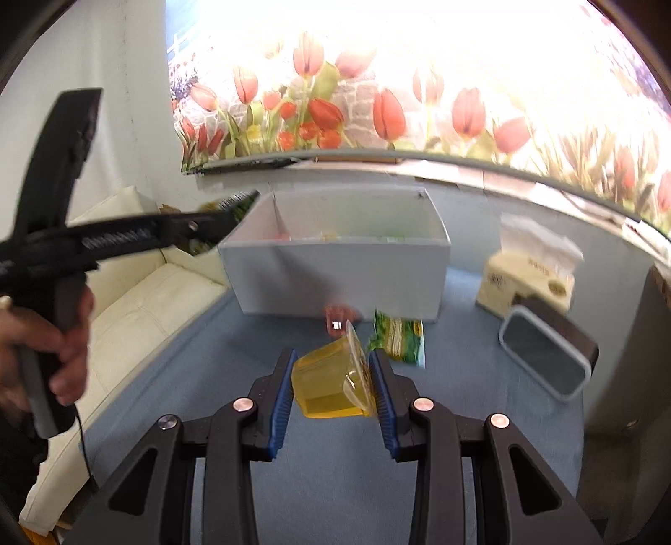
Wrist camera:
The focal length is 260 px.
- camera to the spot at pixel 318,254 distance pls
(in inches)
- 11.5 inches.
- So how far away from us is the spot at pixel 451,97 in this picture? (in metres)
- 0.301 metres.
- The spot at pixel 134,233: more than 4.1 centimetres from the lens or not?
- Yes.
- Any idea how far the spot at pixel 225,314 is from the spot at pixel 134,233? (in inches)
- 12.2 inches.
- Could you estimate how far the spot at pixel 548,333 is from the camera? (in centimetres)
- 20.4 centimetres.
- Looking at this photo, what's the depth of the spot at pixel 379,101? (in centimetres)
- 36.6 centimetres.
